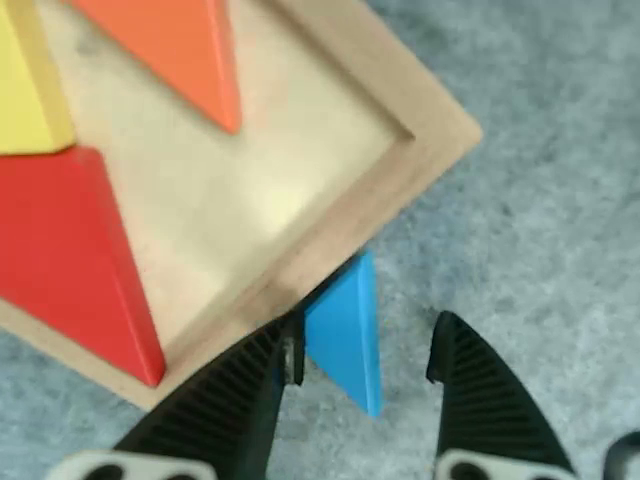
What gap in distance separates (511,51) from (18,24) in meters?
0.096

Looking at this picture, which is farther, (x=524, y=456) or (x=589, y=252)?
(x=589, y=252)

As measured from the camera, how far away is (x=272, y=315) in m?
0.118

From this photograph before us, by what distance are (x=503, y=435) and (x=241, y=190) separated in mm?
75

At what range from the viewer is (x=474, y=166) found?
104mm

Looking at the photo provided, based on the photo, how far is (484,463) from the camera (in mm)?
73

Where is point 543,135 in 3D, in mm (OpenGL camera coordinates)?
(46, 23, -100)

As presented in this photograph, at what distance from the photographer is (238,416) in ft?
0.288

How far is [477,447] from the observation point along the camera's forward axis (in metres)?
0.080

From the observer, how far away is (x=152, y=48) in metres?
0.085

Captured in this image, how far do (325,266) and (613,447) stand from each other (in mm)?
117

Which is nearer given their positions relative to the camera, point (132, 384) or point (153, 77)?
point (153, 77)

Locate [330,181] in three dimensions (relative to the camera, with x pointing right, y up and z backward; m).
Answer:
(0.000, 0.014, -0.105)

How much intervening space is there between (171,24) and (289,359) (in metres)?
0.077

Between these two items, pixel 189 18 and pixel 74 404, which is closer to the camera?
pixel 189 18

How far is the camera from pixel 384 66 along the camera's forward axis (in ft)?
0.286

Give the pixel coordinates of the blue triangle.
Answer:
(346, 335)

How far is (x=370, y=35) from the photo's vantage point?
0.277 ft
